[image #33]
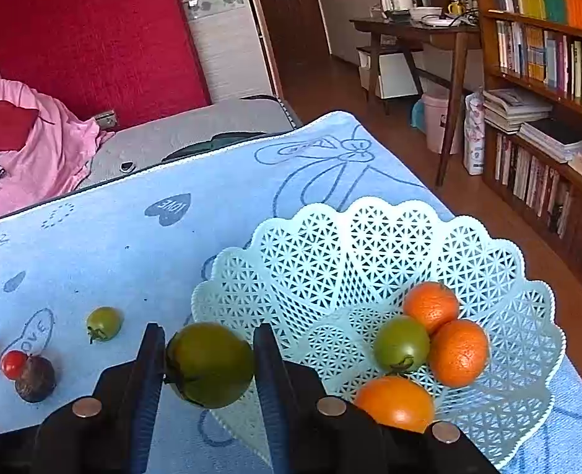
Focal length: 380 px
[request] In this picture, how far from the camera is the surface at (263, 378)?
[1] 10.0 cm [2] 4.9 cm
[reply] 1
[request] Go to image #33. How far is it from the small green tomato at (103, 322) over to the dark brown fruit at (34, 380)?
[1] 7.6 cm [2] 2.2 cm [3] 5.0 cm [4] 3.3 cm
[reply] 1
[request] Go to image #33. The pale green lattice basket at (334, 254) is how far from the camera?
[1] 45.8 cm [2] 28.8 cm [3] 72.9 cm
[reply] 2
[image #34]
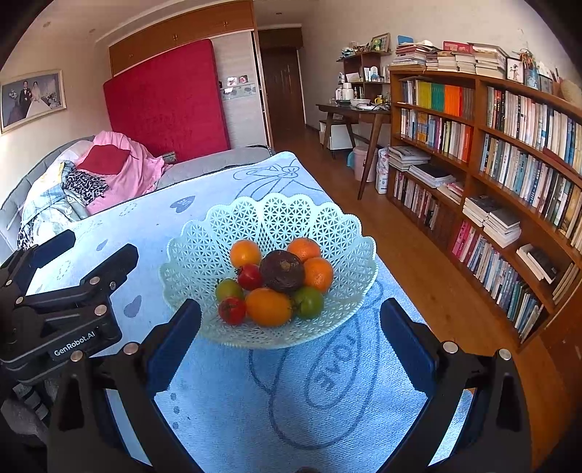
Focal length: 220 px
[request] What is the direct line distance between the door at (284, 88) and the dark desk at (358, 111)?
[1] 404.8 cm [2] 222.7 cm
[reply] 1
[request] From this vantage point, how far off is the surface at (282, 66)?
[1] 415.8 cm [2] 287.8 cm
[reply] 1
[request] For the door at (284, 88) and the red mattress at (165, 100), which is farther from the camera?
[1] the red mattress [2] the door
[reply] 2
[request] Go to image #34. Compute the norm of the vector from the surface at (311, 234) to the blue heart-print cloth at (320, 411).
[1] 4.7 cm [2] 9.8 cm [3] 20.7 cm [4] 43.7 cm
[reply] 3
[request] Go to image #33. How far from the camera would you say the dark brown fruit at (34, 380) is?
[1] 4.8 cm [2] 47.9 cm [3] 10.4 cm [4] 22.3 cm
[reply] 4
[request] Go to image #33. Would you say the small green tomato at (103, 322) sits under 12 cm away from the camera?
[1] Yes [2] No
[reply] 2
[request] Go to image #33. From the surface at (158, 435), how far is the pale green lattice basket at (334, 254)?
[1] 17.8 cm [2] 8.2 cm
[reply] 1
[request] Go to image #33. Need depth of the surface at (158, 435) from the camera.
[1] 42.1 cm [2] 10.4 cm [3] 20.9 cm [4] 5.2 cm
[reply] 3
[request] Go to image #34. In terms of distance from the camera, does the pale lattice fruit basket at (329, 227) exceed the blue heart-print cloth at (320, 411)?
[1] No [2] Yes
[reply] 2
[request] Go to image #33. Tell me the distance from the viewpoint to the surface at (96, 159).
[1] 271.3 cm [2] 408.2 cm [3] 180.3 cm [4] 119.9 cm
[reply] 3
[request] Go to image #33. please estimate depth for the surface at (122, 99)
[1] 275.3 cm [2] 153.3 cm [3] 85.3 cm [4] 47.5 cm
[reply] 1
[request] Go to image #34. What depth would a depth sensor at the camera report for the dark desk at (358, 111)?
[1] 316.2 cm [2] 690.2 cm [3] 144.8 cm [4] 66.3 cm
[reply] 3
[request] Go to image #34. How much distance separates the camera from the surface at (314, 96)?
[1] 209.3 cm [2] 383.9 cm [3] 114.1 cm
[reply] 2
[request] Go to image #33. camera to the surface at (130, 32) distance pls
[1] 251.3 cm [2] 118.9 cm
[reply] 1
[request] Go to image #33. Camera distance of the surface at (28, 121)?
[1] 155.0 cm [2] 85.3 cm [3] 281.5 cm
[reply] 1
